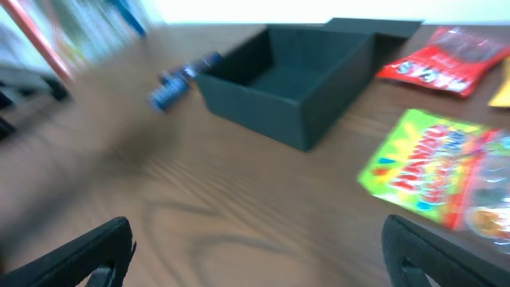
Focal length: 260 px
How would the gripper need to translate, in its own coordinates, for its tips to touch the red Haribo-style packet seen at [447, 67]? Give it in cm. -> right: 26.0 cm, up: 2.0 cm, forward: 28.5 cm
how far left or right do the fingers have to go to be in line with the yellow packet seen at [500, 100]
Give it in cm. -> right: 28.1 cm
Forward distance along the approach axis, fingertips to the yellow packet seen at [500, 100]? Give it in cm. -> approx. 21.6 cm
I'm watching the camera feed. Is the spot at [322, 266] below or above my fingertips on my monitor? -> below
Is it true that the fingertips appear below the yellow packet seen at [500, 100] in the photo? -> yes
